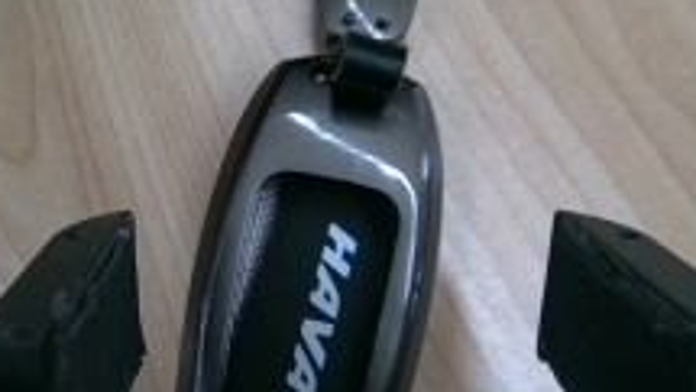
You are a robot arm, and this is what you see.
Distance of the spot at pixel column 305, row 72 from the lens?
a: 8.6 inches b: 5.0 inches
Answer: b
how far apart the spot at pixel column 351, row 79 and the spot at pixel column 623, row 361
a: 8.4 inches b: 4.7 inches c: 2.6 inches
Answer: c
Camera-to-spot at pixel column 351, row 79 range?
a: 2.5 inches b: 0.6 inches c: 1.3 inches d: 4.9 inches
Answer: d
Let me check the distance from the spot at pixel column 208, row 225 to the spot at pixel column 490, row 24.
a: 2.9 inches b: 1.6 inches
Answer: a
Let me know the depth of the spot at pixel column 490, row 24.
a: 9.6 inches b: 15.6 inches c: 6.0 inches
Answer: c
